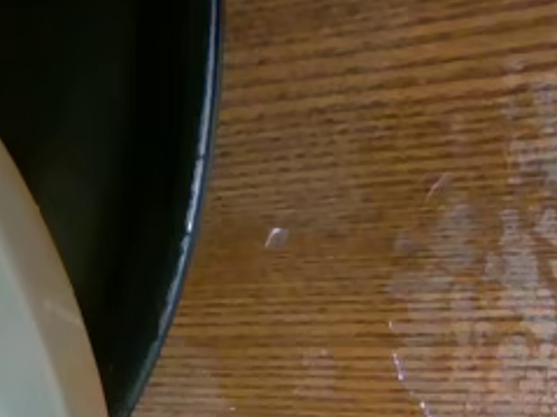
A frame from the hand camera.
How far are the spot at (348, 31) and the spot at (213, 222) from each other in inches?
Estimated: 1.6 inches.
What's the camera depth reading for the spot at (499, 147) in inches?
The camera is 5.0 inches from the spot at (499, 147).
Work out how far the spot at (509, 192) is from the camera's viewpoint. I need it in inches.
Roughly 5.1 inches.
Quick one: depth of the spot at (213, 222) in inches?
About 5.5 inches from the camera.
